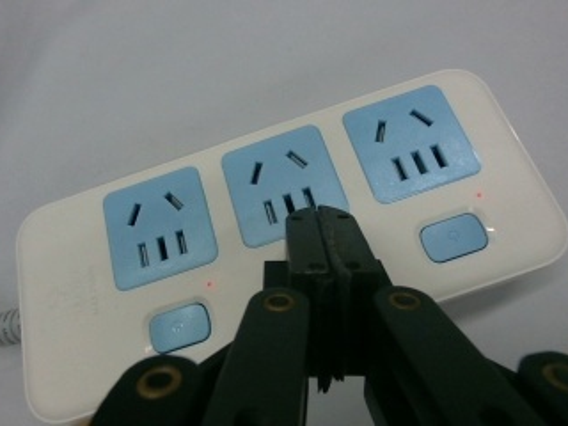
Measured side to side, is the blue switch at (453, 236) larger than 25 millimetres? Write 1 for yes and 0 for no.
0

What is the longest dimension of the blue switch at (453, 236)? Report lengths in millimeters. No need to be exact. Use a full sentence.
The estimated length of the blue switch at (453, 236) is 17 millimetres.

